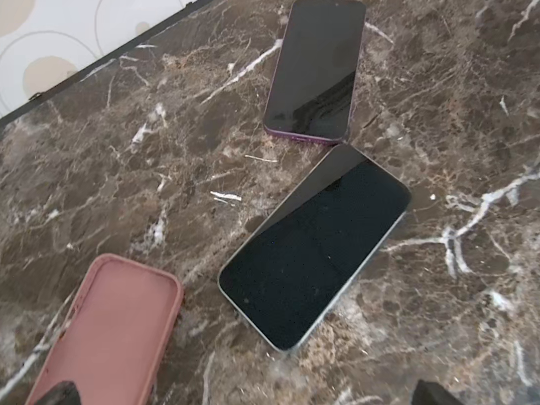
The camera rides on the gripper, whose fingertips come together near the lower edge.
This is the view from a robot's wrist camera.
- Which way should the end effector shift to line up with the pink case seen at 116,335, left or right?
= left
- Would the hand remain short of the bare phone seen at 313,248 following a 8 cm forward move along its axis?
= yep
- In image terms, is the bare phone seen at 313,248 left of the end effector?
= nope
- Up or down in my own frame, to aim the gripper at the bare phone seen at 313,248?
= down
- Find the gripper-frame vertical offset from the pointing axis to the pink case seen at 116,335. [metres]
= 0.092 down
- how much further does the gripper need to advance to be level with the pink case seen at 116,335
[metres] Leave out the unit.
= 0.114
